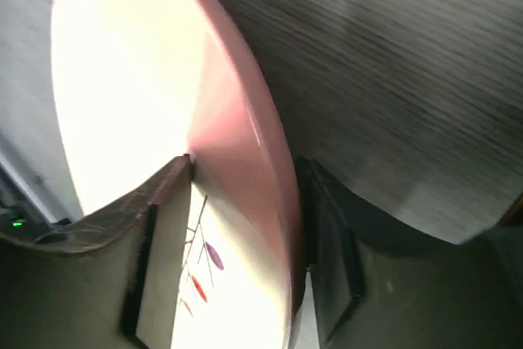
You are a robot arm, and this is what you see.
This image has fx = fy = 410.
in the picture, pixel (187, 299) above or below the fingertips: below
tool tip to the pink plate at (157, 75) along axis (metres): 0.043
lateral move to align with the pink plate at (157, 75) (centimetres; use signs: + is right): -3.9
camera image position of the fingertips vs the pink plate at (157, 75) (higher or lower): lower
